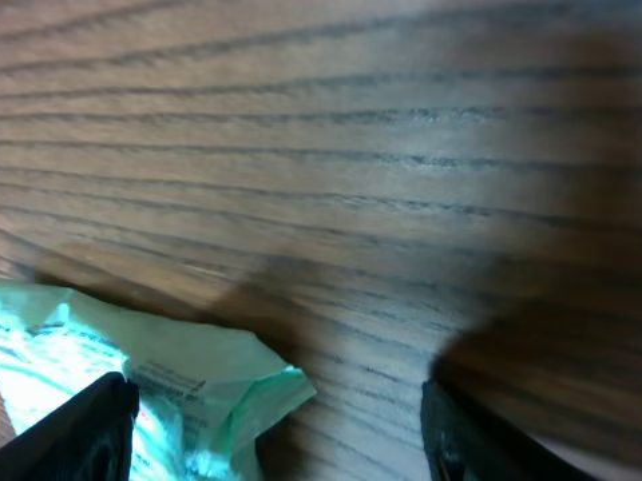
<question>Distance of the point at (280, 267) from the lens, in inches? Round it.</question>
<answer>4</answer>
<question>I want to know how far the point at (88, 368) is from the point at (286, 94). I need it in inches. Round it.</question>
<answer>4</answer>
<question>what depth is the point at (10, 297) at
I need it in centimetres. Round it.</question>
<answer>13</answer>
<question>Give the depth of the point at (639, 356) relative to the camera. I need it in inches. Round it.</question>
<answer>3</answer>
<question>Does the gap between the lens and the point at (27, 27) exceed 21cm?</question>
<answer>No</answer>
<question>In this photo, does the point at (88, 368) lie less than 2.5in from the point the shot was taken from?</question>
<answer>No</answer>
